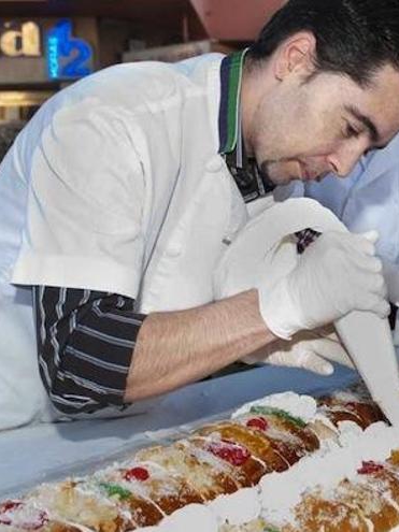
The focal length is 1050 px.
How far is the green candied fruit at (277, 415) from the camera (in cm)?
161.2
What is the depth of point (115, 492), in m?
1.27
